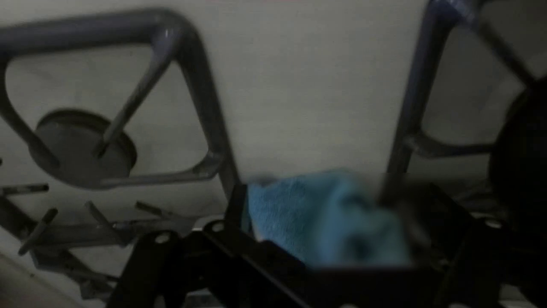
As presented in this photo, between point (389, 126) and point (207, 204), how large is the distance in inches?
8.02

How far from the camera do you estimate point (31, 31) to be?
195 millimetres

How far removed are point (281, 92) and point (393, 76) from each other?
0.273ft

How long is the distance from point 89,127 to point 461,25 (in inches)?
11.05

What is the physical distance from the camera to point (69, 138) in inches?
10.30

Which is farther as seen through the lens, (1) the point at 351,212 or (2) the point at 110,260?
(2) the point at 110,260

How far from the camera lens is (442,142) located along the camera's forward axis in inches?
10.85

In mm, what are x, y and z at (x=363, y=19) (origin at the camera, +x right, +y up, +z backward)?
(56, 86, -198)

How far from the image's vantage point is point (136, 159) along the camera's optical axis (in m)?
0.303

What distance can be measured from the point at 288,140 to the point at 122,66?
0.142m

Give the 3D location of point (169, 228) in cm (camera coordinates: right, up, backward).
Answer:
(-11.6, -8.0, -34.6)

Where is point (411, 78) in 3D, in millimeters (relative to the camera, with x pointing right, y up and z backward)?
(100, 57, -229)

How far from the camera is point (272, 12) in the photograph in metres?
0.195

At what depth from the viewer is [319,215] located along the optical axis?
11.90 inches

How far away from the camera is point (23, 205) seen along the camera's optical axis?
350 mm

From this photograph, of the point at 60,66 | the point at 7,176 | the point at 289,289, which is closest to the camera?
the point at 289,289

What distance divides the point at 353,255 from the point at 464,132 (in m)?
0.144

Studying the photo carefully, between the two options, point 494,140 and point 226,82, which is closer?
point 226,82

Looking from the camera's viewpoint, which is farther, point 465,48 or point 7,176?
point 7,176

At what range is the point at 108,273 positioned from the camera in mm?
453

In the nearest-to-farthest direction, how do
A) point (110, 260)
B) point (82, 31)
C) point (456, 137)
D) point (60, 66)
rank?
point (82, 31) < point (60, 66) < point (456, 137) < point (110, 260)

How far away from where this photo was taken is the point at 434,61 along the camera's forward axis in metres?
0.218

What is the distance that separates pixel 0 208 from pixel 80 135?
172 millimetres
